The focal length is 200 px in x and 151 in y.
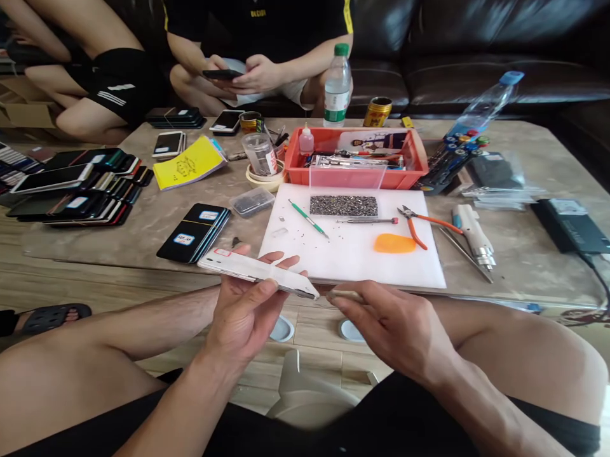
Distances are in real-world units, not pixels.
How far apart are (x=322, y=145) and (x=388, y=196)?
280 mm

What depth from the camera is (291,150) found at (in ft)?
1.65

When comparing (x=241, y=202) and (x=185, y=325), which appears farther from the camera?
(x=241, y=202)

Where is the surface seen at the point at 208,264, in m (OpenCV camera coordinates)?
(-0.105, 0.051, 0.214)

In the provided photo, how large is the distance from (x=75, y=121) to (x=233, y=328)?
5.334 feet

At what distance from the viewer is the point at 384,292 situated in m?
0.21

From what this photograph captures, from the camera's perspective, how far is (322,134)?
54.8 centimetres

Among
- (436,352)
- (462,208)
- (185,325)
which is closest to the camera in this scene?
(436,352)

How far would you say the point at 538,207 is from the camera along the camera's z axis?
47.9 centimetres

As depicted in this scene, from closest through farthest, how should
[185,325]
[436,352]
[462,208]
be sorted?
[436,352]
[185,325]
[462,208]

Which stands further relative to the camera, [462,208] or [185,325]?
[462,208]

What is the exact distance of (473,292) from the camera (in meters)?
0.37

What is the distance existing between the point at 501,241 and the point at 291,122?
799 millimetres

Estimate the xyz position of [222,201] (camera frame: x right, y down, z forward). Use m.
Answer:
(-0.222, -0.097, 0.530)

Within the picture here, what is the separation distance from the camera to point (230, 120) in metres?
0.92

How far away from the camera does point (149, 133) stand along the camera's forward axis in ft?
2.57

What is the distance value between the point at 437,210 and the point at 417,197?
62 millimetres

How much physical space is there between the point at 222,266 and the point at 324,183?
0.38 m

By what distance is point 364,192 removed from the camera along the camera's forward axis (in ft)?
1.58

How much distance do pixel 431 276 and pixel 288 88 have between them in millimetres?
1282

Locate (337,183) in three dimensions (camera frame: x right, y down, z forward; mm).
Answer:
(81, -149, 497)

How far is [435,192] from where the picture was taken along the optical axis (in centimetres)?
49.3

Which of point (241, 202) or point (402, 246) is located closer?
point (402, 246)
